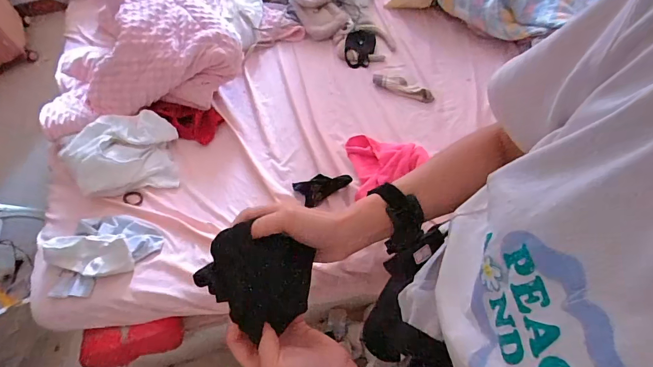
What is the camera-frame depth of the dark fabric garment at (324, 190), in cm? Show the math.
Opposite edges: (301, 195), (351, 177)
Physical size parallel to the image plane: about 12.6 cm
Size in the image = sqrt((351 - 301)^2 + (195 - 177)^2) = 53 px
Focal length: about 380 px
Distance = focal length * physical size / size in the image = 380 * 12.6 / 53 = 90.3 cm
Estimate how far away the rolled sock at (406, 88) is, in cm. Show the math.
Opposite edges: (372, 76), (434, 98)
Physical size parallel to the image plane: about 18.9 cm
Size in the image = sqrt((434 - 372)^2 + (98 - 76)^2) = 66 px
Distance = focal length * physical size / size in the image = 380 * 18.9 / 66 = 108.8 cm
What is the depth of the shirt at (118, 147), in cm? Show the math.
Opposite edges: (57, 153), (171, 153)
Physical size parallel to the image plane: about 27.4 cm
Size in the image = 171 - 57 = 114 px
Distance = focal length * physical size / size in the image = 380 * 27.4 / 114 = 91.3 cm
